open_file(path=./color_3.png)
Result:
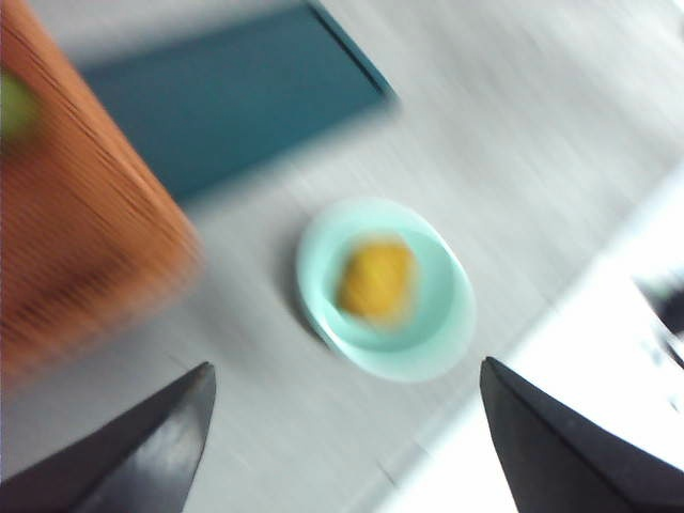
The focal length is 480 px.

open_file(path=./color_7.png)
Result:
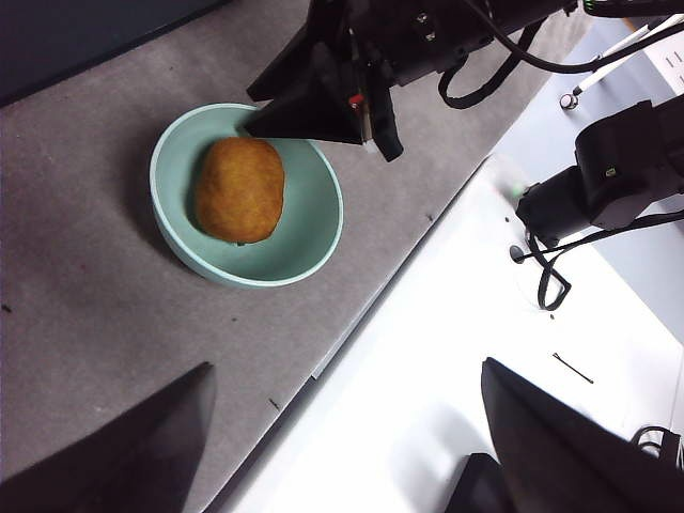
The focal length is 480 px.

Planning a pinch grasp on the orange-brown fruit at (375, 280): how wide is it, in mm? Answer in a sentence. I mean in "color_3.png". The orange-brown fruit at (375, 280) is approximately 53 millimetres in width.
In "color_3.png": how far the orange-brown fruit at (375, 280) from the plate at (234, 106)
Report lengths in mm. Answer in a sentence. Measured in 3D, the distance from the orange-brown fruit at (375, 280) to the plate at (234, 106) is 197 millimetres.
